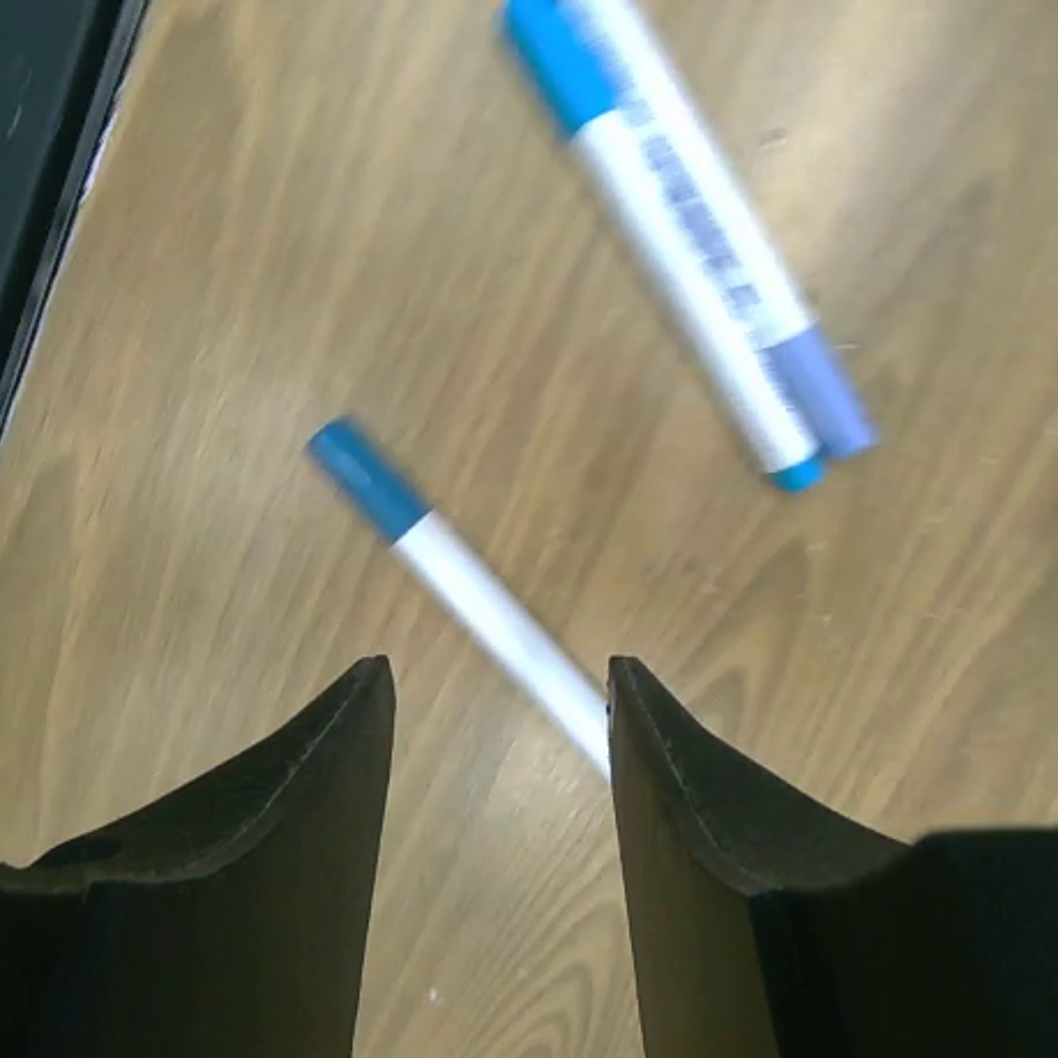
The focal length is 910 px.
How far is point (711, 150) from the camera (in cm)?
19.2
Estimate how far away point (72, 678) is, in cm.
22.8
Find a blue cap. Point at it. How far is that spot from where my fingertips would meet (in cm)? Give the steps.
Where the fingertips would meet: at (497, 678), depth: about 14.9 cm
Blue cap: at (570, 79), depth: about 18.9 cm
Forward = object depth - fingertip depth = 18.9 - 14.9 = 4.0 cm
Right of the fingertips: about 1.4 cm
Down from the fingertips: about -12.0 cm
Total distance = sqrt(forward^2 + right^2 + down^2) = sqrt(4.0^2 + 1.4^2 + (-12.0)^2) = 12.7 cm
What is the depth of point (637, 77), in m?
0.19
